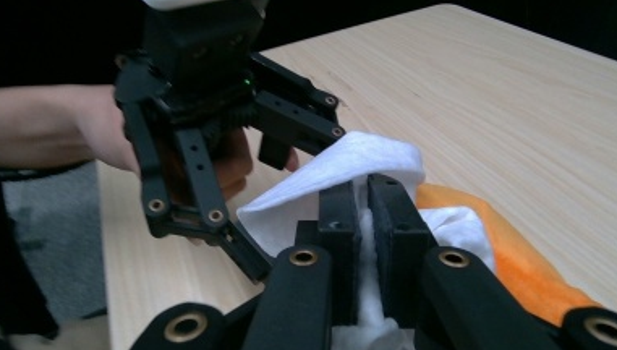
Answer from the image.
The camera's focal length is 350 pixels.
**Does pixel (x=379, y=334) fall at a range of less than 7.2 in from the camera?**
yes

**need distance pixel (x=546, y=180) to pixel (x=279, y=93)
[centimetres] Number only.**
24.2

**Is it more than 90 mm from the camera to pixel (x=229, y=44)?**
yes

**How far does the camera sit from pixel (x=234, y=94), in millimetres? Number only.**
169

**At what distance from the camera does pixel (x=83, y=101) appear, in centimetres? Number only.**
21.9

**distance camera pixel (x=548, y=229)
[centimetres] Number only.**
25.1

